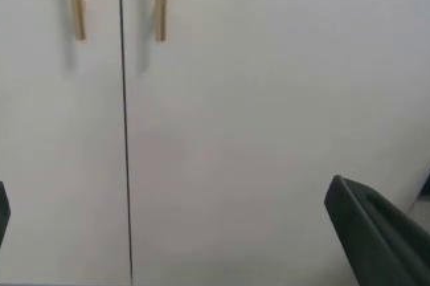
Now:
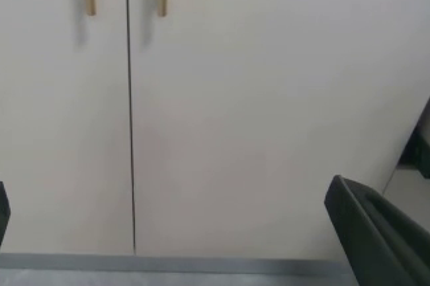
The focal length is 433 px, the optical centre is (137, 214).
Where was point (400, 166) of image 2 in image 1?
[422, 197]
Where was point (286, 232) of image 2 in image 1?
[295, 263]
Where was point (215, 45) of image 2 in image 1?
[220, 70]
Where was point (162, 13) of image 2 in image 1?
[160, 38]
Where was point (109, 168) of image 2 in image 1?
[103, 199]
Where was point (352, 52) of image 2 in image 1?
[373, 77]
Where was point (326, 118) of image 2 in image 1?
[341, 147]
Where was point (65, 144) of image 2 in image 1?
[55, 174]
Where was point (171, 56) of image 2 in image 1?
[171, 81]
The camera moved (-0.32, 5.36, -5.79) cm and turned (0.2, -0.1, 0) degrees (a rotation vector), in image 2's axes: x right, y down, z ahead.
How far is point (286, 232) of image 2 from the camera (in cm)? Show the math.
In image 1: (295, 263)
Lens distortion: small
Without the rotation = (295, 263) rotated by (-0.2, 0.1, 0) degrees = (296, 265)
Parallax in y = 265 - 232 = 33 px
Pixels from centre = 265 - 214 = 51 px
Depth = (focal length * move down - pixels from centre * move ahead) / parallax = (433 * 5.36 - 51 * (-5.79)) / 33 = (2320.88 - (-295.29)) / 33 = 2616.17 / 33 = 79.3 cm
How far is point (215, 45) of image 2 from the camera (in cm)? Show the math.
In image 1: (220, 70)
Lens distortion: small
Without the rotation = (220, 70) rotated by (-0.2, 0.1, 0) degrees = (221, 72)
Parallax in y = 72 - 45 = 27 px
Pixels from centre = 72 - 214 = -142 px
Depth = (focal length * move down - pixels from centre * move ahead) / parallax = (433 * 5.36 - (-142) * (-5.79)) / 27 = (2320.88 - 822.18) / 27 = 1498.7 / 27 = 55.5 cm
